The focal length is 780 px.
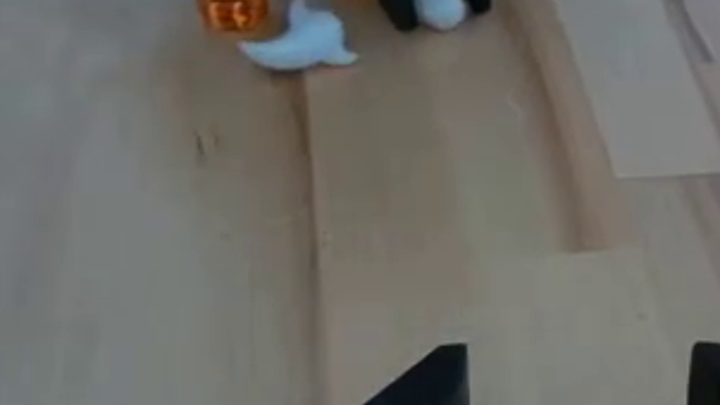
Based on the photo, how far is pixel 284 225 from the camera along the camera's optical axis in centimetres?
22.3

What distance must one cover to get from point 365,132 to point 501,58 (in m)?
0.059

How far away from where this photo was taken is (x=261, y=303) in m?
0.208

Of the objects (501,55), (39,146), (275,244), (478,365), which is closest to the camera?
(478,365)

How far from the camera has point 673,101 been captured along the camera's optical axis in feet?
0.839

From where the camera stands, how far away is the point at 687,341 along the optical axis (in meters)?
0.199

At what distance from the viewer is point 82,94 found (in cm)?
25.2

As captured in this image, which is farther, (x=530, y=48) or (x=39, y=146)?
(x=530, y=48)

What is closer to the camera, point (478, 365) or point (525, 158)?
point (478, 365)

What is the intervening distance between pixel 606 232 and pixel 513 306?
40 millimetres

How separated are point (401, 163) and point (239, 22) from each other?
0.078 meters

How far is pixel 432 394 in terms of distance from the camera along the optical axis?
0.283ft

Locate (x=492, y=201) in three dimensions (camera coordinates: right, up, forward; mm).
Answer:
(40, 0, 228)

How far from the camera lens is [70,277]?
0.699 ft

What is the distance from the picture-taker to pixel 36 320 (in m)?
0.205

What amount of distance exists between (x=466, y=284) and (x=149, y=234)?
8.6cm

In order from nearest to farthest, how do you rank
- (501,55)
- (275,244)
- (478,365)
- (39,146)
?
1. (478,365)
2. (275,244)
3. (39,146)
4. (501,55)

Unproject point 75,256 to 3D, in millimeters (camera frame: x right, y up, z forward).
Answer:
(-72, -14, 217)

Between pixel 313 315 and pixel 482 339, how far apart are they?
1.75 inches

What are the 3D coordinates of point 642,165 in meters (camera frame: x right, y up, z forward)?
(0.090, 0.012, 0.237)

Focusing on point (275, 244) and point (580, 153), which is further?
point (580, 153)

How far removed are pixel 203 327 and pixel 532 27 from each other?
15.6cm

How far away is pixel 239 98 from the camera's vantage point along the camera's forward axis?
9.94 inches
